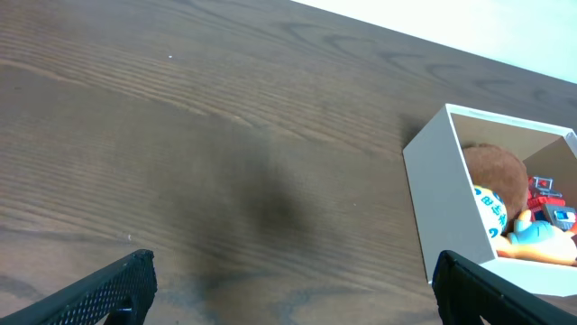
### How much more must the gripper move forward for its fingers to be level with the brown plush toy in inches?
8.7 inches

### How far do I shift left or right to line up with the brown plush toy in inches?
Right: 9.2 inches

